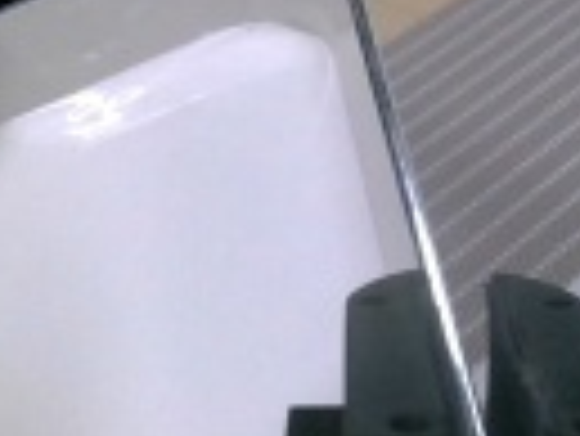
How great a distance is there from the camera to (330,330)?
150 mm

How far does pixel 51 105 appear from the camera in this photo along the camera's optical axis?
20.0 centimetres

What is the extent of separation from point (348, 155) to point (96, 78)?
0.186 feet

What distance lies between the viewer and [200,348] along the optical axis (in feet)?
0.526

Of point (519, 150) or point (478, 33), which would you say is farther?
point (478, 33)

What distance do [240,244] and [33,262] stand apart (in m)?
0.042

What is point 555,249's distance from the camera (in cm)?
31.6

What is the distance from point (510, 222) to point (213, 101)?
6.74 inches

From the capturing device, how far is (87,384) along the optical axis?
0.541 ft

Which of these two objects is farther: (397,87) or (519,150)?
(397,87)

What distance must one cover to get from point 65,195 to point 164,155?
2.1 cm

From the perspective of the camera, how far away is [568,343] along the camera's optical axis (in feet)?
0.290

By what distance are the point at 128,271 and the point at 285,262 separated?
1.20 inches

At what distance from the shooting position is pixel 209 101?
0.186 meters

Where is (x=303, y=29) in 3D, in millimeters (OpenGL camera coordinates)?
(3, 35, -187)

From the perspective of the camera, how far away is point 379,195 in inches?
6.23

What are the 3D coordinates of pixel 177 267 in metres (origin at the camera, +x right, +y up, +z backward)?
(-0.019, -0.009, -0.171)

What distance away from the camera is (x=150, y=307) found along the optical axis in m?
0.169

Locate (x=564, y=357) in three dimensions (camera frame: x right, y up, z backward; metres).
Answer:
(0.025, -0.013, -0.086)

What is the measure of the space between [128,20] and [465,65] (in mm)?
238
